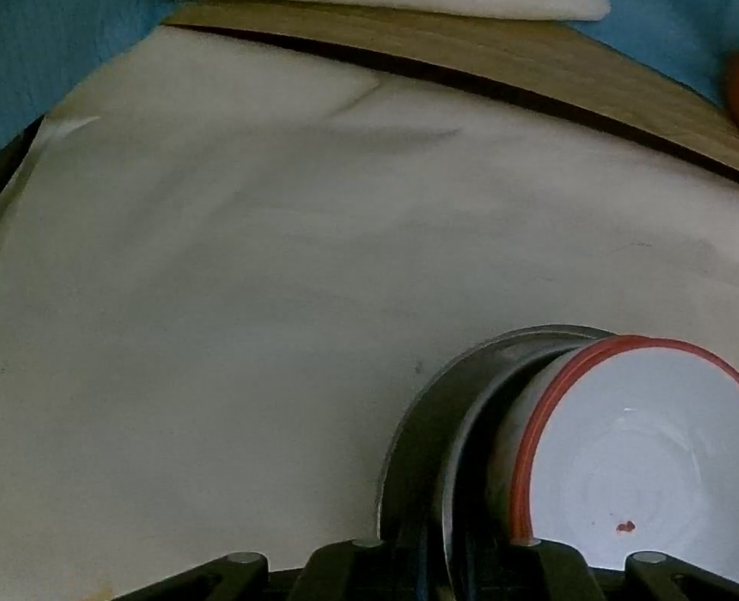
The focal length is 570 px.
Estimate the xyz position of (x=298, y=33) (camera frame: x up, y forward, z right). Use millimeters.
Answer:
(125, 244, -36)

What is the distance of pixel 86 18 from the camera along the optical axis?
0.657 ft

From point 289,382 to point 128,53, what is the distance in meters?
0.18

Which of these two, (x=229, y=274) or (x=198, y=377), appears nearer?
(x=198, y=377)

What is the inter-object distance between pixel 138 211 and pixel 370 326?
117mm

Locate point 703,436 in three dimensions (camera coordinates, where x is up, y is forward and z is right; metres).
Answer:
(-0.039, 0.143, 0.099)

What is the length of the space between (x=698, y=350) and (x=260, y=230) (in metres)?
0.18

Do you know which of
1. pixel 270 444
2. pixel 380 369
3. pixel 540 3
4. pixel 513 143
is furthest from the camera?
pixel 513 143

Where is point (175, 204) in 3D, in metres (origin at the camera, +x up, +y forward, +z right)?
(0.045, 0.245, -0.089)

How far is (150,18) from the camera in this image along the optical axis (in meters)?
0.23

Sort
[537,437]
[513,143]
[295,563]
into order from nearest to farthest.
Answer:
[537,437]
[295,563]
[513,143]

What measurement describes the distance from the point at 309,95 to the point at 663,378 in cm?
22.7

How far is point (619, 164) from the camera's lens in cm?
30.7

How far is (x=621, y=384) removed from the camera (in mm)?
143

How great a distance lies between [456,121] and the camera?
0.979ft

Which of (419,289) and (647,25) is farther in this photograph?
(647,25)

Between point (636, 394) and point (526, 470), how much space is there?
43 mm

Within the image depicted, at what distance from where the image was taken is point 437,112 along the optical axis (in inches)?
11.75

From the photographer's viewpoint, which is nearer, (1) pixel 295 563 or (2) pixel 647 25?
(1) pixel 295 563

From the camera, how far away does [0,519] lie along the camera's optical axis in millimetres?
146

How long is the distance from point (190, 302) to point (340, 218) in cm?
7.9

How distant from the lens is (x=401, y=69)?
29.9 centimetres

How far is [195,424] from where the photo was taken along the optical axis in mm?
189
